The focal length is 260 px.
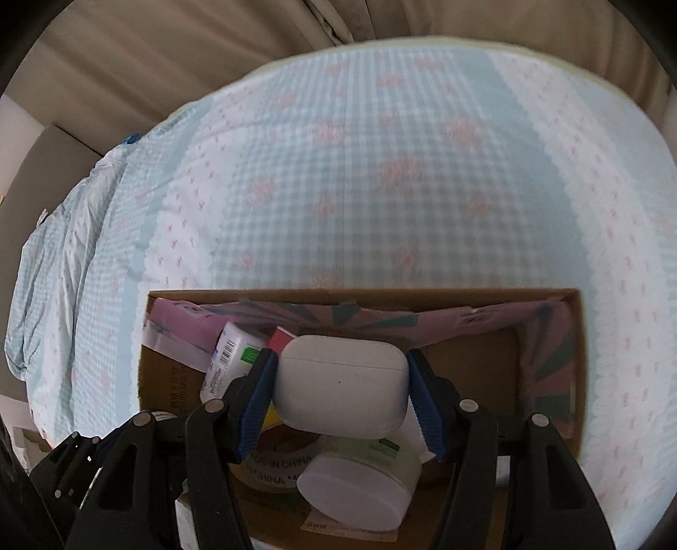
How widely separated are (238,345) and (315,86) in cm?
40.9

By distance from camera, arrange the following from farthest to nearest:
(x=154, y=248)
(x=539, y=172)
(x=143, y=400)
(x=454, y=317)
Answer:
1. (x=154, y=248)
2. (x=539, y=172)
3. (x=143, y=400)
4. (x=454, y=317)

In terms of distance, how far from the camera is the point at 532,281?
0.18m

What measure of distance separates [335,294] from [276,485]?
0.15 meters

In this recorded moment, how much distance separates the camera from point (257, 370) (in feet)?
0.31

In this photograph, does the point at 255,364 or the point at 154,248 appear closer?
the point at 255,364

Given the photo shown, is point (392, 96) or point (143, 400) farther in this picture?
point (392, 96)

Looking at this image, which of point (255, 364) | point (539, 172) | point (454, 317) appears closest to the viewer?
point (255, 364)

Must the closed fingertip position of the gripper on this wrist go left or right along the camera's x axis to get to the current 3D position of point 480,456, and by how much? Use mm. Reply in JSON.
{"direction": "right", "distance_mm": 36}

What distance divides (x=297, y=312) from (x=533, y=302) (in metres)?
0.14

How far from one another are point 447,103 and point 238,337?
36.4 cm

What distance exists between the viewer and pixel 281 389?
0.331 ft

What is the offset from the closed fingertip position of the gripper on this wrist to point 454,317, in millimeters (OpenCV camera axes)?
(65, -19, 8)

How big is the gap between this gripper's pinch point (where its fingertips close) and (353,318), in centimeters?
3.7

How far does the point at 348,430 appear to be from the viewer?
9.2 cm

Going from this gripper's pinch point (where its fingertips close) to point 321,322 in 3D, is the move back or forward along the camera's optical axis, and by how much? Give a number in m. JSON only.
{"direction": "forward", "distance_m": 0.053}

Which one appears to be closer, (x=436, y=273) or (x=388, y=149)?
(x=436, y=273)

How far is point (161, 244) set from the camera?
335 mm

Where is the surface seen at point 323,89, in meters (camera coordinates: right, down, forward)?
(-0.022, -0.316, 0.327)

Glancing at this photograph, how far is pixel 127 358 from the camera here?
0.30 m

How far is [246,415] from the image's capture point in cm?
7.2

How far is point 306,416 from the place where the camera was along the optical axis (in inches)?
3.76

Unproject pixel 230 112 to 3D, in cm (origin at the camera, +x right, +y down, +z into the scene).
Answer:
(-20.9, -34.2, 39.2)

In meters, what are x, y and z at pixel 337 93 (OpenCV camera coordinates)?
(-0.001, -0.295, 0.315)

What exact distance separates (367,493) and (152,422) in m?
0.10

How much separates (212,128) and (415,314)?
1.647ft

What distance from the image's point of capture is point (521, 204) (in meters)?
0.20
